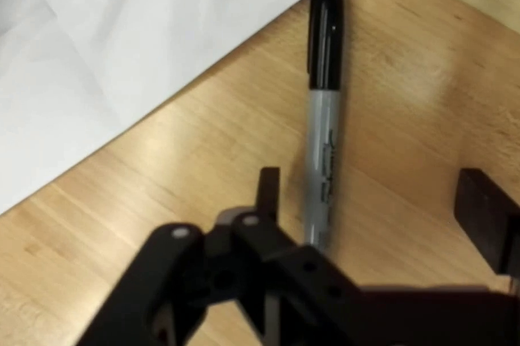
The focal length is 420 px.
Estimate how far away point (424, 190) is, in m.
0.174
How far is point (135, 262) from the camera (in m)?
0.100
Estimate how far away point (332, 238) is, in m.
0.181
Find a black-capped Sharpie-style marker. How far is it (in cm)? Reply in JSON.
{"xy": [323, 134], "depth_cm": 17.0}
